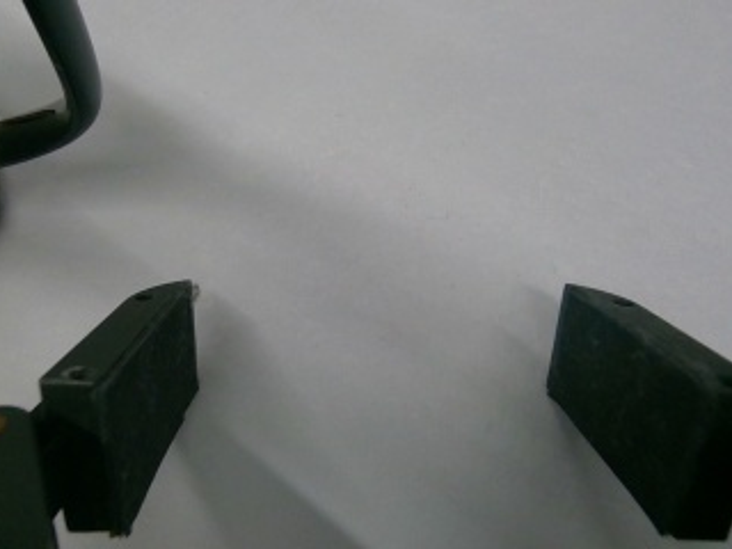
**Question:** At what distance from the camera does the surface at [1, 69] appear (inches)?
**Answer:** 6

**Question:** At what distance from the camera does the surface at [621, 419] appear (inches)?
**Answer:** 3

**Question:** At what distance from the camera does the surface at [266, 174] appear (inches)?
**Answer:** 5

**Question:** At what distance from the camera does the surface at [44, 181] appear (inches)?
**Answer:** 5

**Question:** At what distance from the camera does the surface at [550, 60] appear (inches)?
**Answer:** 6

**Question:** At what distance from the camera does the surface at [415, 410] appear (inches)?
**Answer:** 4

